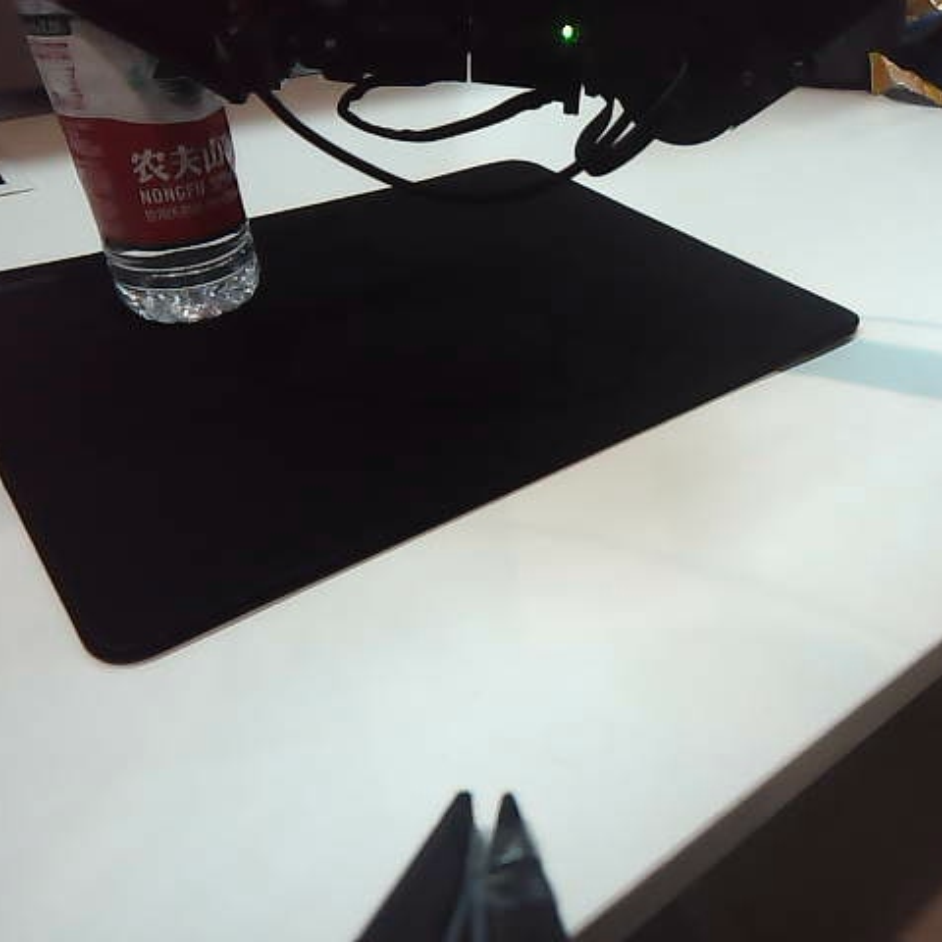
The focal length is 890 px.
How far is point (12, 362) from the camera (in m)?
0.374
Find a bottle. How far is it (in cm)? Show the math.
Pixel: (148, 136)
Edge pixels: (78, 172), (226, 119)
Span in pixels = sqrt((226 - 78)^2 + (172 - 119)^2) = 157 px
Physical span ≈ 6.1 cm
Depth = focal length * physical span / span in pixels = 890 * 6.1 / 157 = 34.6 cm
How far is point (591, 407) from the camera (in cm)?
36.7
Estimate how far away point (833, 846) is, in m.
0.849
